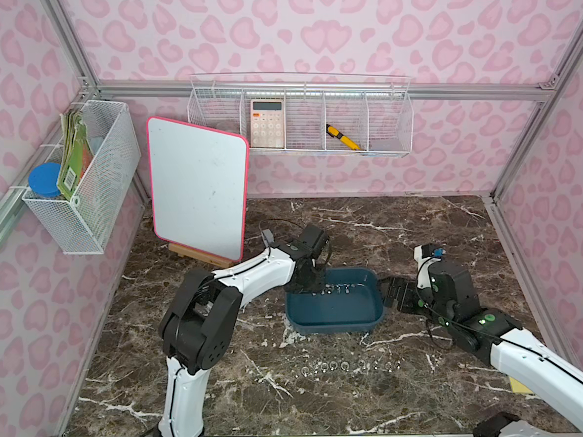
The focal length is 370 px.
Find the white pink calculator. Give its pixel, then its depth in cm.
(268, 115), 96.4 cm
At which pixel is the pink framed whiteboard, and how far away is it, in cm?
(203, 181), 139.9 cm
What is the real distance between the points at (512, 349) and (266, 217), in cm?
79.9
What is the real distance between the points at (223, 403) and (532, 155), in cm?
109.4
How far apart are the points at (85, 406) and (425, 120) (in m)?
1.122
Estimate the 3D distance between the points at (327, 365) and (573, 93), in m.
0.911
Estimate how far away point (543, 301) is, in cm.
102.8
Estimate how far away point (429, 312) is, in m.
0.701
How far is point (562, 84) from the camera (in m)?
0.941
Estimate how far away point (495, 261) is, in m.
1.067
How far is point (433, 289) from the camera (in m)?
0.651
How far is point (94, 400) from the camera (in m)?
0.835
